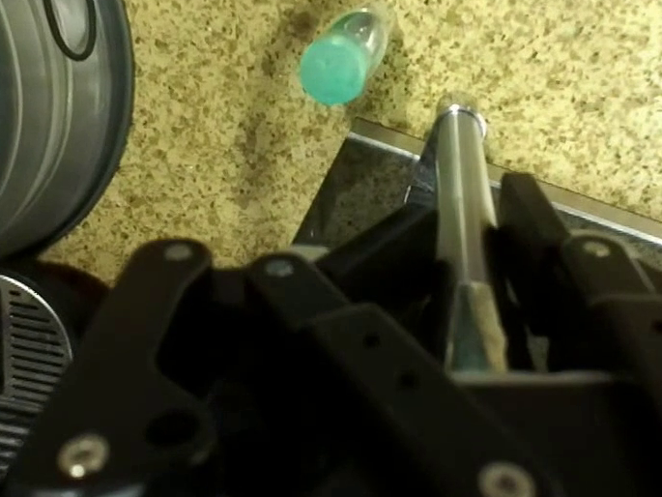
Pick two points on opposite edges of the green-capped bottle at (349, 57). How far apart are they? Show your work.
Physical size ~ 2.4 cm
Edges: (316, 38), (374, 73)
Size in pixels = sqrt((374 - 316)**2 + (73 - 38)**2) = 68 px
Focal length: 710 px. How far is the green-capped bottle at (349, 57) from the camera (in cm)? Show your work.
Depth = focal length * physical size / size in pixels = 710 * 2.4 / 68 = 25.1 cm
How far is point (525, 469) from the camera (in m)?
0.072
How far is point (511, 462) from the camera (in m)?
0.072
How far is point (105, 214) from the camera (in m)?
0.403
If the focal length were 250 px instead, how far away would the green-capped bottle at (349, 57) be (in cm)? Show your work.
Depth = focal length * physical size / size in pixels = 250 * 2.4 / 68 = 8.8 cm
